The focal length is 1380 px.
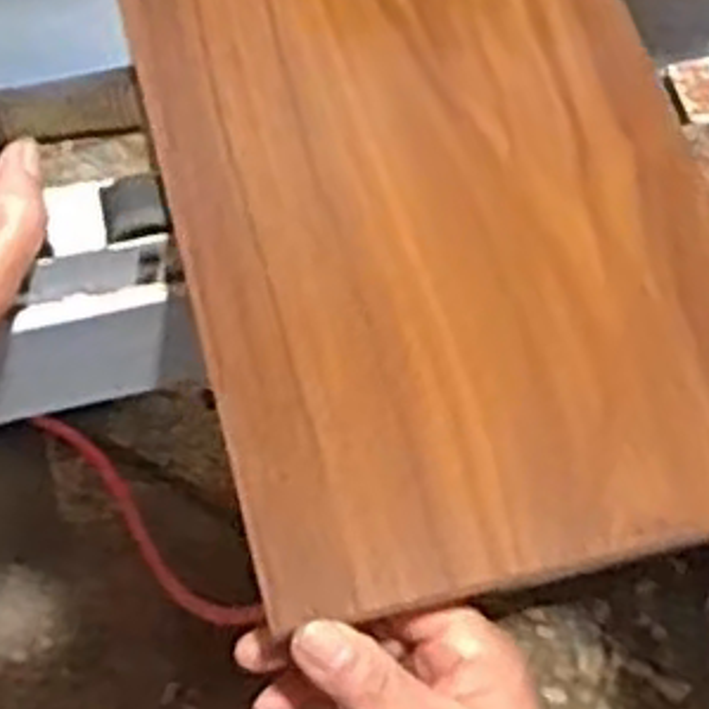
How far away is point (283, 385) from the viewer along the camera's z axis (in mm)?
463

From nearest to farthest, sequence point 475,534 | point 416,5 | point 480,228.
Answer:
point 475,534
point 480,228
point 416,5

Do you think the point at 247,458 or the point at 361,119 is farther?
the point at 361,119

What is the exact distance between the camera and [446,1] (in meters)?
0.556

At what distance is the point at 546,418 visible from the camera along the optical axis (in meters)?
0.458

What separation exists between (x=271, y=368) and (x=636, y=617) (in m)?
1.054

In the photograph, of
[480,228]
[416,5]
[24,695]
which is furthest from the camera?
[24,695]

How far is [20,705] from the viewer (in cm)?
137.7

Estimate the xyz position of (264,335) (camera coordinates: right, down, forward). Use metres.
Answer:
(-0.031, -0.006, 0.473)

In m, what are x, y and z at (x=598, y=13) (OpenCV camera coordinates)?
(0.096, -0.133, 0.550)

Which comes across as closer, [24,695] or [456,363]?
[456,363]

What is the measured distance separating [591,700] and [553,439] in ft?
3.232

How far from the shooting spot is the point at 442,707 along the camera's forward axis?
1.395ft

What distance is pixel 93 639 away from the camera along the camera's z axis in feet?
4.520

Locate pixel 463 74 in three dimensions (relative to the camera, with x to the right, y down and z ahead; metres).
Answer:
(0.042, -0.107, 0.537)

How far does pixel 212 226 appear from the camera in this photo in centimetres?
49.7

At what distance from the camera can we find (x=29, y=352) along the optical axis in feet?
1.825

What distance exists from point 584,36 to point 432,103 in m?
0.068

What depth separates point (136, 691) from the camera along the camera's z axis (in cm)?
134.8

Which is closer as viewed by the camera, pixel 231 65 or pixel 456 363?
pixel 456 363

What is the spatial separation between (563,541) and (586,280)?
100 millimetres

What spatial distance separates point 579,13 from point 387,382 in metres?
0.184

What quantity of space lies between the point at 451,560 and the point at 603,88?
0.203 meters
